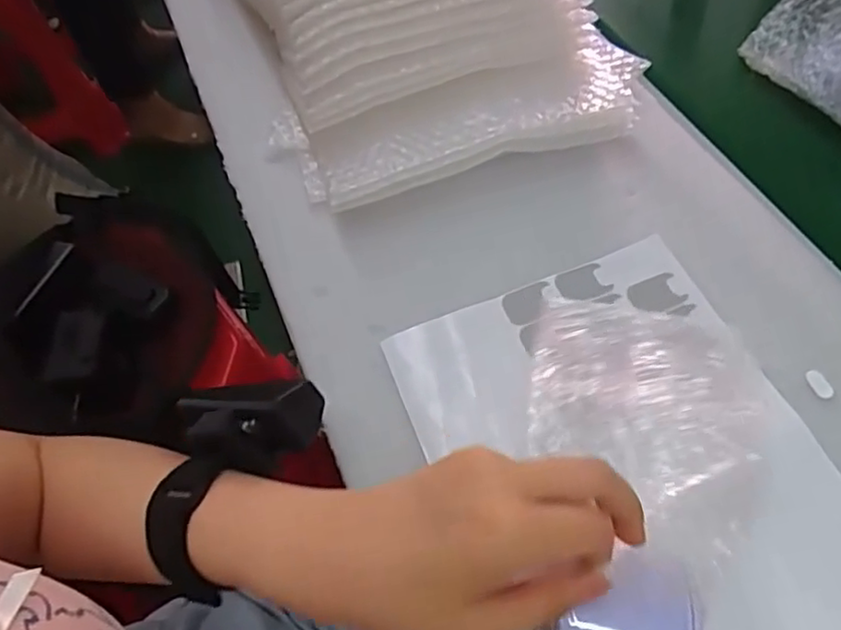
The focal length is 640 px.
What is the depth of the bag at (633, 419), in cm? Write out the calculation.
Edges: (698, 323), (698, 592)
True size: about 13.8 cm
Size in pixels = 592 - 323 = 269 px
Depth = focal length * true size / size in pixels = 640 * 13.8 / 269 = 32.8 cm
